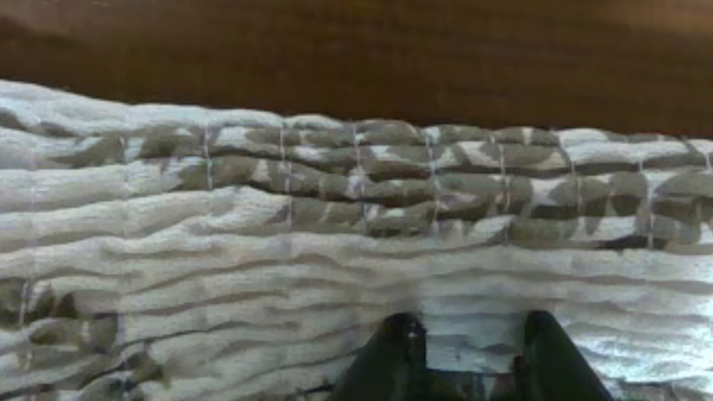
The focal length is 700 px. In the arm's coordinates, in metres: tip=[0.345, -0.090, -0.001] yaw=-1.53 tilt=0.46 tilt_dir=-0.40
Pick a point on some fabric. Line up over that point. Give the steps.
Fabric: pixel (88, 281)
Where the gripper would land: (451, 348)
Gap right in the image: about -0.047 m
Gap up in the image: about 0.011 m
Image right, in the arm's axes = (cos(yaw), sin(yaw)) = (cos(-1.53), sin(-1.53)) = (0.041, -0.999)
Image up, in the arm's axes = (-sin(yaw), cos(yaw)) = (0.999, 0.041)
Move = gap right * image right + gap up * image up = -0.047 * (0.041, -0.999) + 0.011 * (0.999, 0.041) = (0.009, 0.047) m
Goal = tip + move = (0.345, -0.090) + (0.009, 0.047) = (0.354, -0.043) m
Distance to move = sqrt(0.009^2 + 0.047^2) = 0.048 m
Lined up before moving (within 0.02 m)? 0.048 >= 0.02, so no
